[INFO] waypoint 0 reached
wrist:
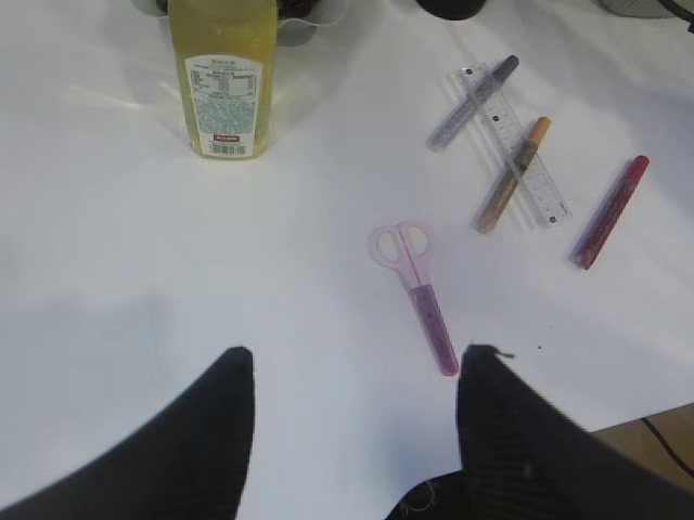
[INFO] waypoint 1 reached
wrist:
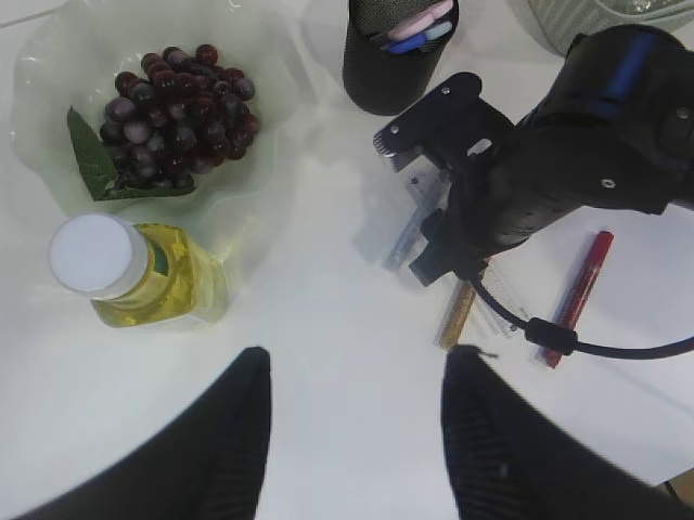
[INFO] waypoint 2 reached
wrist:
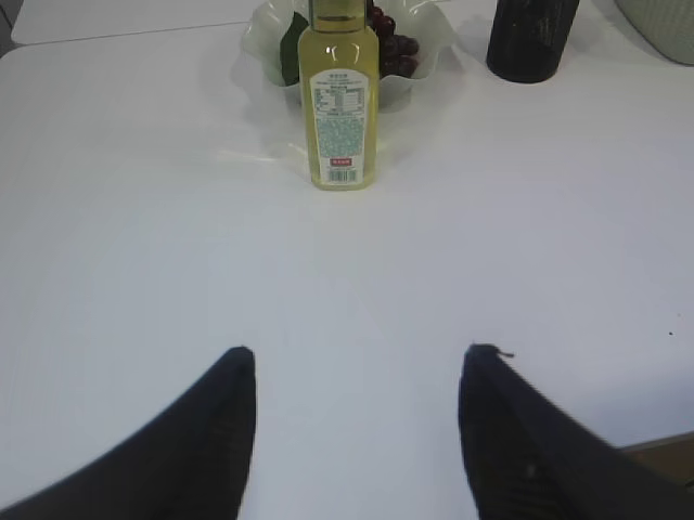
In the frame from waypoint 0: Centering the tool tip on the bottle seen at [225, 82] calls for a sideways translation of 7.8 centimetres to the left.
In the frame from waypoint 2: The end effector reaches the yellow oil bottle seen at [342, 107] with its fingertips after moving 0.8 centimetres to the left, 2.1 centimetres up and 32.4 centimetres forward.
